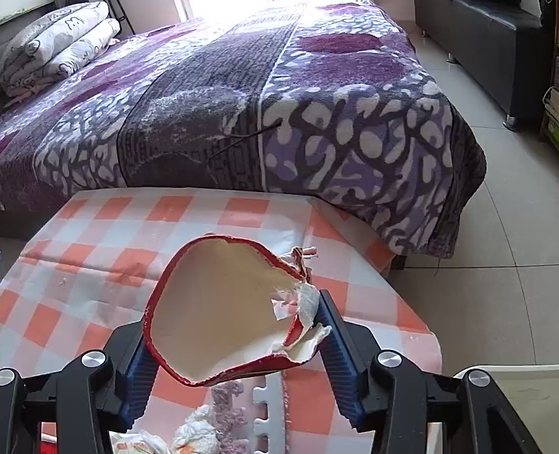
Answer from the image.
Q: Let me know whether the spot at [310, 210] is farther from the camera than 1m.
A: No
Q: Let me know whether the spot at [38, 113] is farther from the camera than 1.8m.
A: No
Q: Let me know whether the white foam strip at [270, 441] is farther from the camera than 0.1m.
A: Yes
Q: Let me know whether the purple cover at [244, 108] is farther from the camera than 0.3m.
A: Yes
Q: Let me know whether the torn red noodle cup at [229, 317] is farther from the camera than 0.04m.
A: Yes
Q: Let me know whether the spot at [287, 184] is farther from the camera than 0.2m.
A: Yes
Q: How far from the camera would you say the spot at [291, 205] is? [m]
A: That's 0.417m.
Q: depth of the spot at [89, 69]
[m]
A: Approximately 1.181m.
